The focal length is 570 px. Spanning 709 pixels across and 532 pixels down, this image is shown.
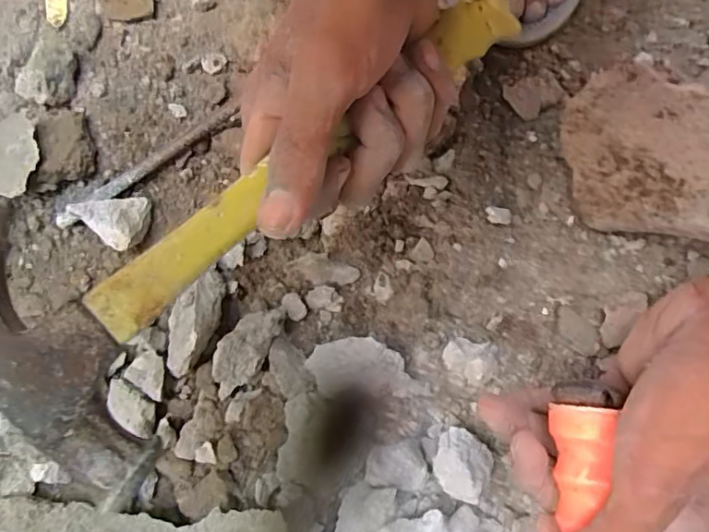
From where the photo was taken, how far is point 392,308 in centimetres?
34.4

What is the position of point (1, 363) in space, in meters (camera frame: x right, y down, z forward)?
(-0.119, 0.033, 0.182)

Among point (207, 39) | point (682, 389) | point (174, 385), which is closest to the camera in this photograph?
point (682, 389)

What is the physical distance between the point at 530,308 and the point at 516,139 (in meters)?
0.110

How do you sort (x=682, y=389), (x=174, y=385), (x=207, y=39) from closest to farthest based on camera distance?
(x=682, y=389) < (x=174, y=385) < (x=207, y=39)

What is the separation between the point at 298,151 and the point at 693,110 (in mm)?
262

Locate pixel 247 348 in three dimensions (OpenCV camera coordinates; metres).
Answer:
(-0.061, 0.046, 0.314)

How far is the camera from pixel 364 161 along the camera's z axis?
0.764 ft

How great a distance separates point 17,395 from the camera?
18.5 centimetres

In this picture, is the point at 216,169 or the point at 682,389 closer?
the point at 682,389

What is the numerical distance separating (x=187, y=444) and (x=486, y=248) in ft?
0.690

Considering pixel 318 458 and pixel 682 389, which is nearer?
pixel 682 389

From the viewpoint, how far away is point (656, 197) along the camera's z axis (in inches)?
13.18

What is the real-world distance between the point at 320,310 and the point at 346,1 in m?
0.187

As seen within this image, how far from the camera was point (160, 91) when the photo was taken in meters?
0.359

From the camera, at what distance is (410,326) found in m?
0.341

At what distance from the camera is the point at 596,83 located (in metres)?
0.345

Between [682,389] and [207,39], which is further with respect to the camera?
[207,39]

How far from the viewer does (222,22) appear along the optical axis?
37.4cm

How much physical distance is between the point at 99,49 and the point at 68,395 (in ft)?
0.867

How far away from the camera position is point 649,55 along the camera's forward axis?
39.2 cm

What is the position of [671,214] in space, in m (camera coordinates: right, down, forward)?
(0.175, -0.030, 0.333)

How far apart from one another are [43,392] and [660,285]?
345mm
